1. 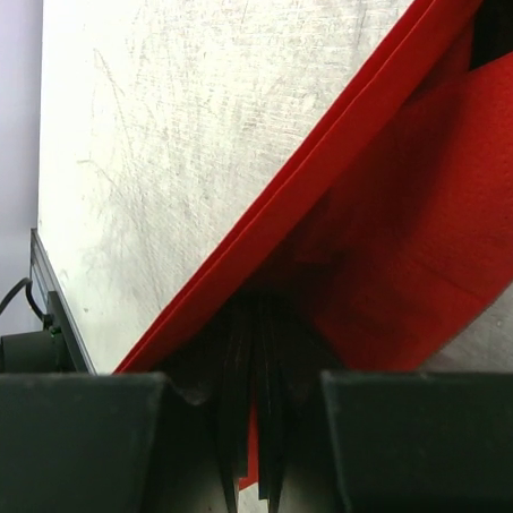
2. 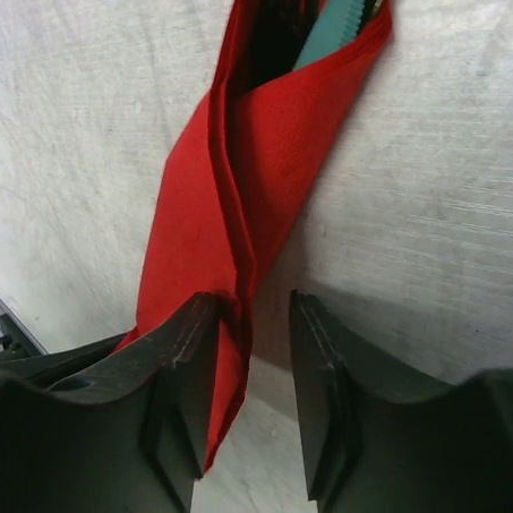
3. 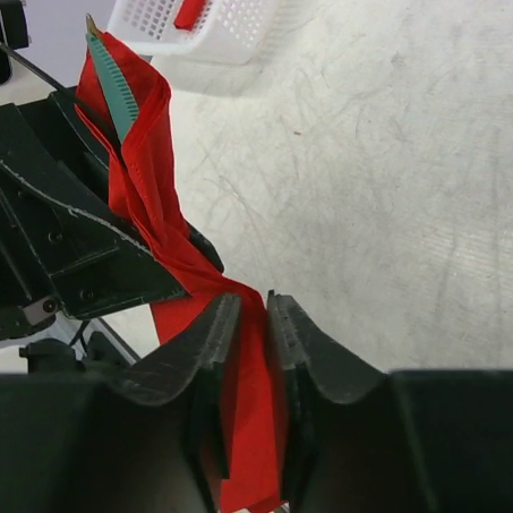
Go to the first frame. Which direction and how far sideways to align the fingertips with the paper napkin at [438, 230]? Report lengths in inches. The horizontal offset in the image from the tool tip to the paper napkin at [438, 230] is 2 inches right.
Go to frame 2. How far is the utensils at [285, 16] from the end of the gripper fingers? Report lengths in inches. The distance separating the utensils at [285, 16] from the fingertips is 3 inches.
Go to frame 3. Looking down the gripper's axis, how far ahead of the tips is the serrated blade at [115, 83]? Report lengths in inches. Along the tool axis, the serrated blade at [115, 83] sits beyond the tool tip by 2 inches.
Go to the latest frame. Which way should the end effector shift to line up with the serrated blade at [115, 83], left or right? Relative to the end effector, the serrated blade at [115, 83] falls on the left.
